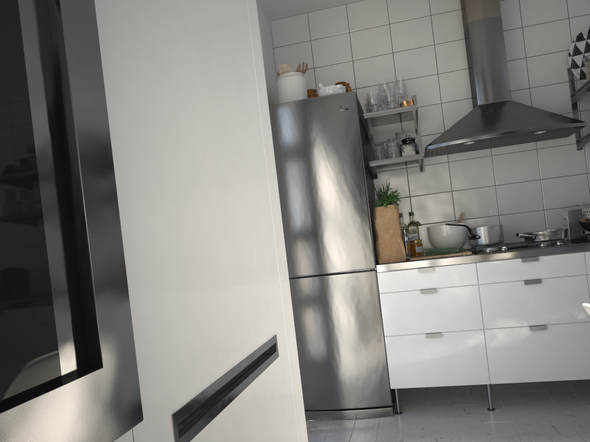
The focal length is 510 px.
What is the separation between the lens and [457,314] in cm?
271

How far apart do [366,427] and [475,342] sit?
0.73 m

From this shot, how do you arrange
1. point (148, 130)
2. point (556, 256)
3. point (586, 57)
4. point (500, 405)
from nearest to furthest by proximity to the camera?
1. point (148, 130)
2. point (556, 256)
3. point (500, 405)
4. point (586, 57)

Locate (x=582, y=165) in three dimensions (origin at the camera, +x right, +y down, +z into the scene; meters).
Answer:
(1.77, -0.47, 3.15)

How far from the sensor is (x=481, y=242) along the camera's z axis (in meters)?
2.96

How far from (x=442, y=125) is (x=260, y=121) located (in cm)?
252

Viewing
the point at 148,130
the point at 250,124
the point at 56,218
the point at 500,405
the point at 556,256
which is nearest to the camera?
the point at 56,218

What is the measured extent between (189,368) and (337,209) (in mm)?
2240

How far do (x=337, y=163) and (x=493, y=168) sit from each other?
1130 millimetres

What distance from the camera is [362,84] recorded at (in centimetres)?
344

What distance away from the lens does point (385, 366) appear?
280 cm

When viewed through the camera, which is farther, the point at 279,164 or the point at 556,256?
the point at 279,164

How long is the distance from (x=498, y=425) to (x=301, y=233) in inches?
55.0

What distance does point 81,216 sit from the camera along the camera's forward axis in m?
0.45

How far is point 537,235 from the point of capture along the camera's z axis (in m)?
2.76

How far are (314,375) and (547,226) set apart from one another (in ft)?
5.68

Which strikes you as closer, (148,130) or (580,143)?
(148,130)

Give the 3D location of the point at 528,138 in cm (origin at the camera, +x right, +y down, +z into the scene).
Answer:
(139, -61, 303)

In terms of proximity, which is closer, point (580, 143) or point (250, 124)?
point (250, 124)

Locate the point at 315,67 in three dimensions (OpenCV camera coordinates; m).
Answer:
(0.14, -1.19, 3.51)

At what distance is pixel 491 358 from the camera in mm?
2675

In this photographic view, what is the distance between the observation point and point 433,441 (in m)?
2.41

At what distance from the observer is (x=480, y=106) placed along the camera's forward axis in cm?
307
